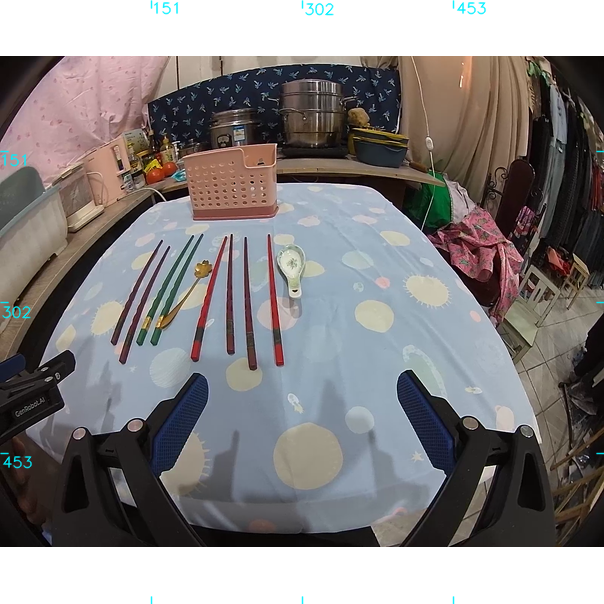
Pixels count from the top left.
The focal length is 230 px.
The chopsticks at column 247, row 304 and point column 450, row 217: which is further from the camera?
Comparing how far the chopsticks at column 247, row 304 and point column 450, row 217 are from the camera, the farther is point column 450, row 217.
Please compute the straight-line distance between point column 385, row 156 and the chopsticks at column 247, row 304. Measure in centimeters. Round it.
The real-world distance between point column 385, row 156 and the chopsticks at column 247, row 304 is approximately 82 cm.
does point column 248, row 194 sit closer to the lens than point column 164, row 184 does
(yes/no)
yes
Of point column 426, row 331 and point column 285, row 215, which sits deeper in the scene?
Of point column 426, row 331 and point column 285, row 215, the one farther from the camera is point column 285, row 215.
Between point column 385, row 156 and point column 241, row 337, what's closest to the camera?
For point column 385, row 156 versus point column 241, row 337, closer to the camera is point column 241, row 337.
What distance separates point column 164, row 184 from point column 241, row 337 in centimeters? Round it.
The distance from point column 164, row 184 to point column 241, row 337 is 80 cm.
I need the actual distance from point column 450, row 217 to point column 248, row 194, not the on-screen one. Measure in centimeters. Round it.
Measured in 3D, the distance from point column 450, row 217 to point column 248, row 194 is 88 cm.
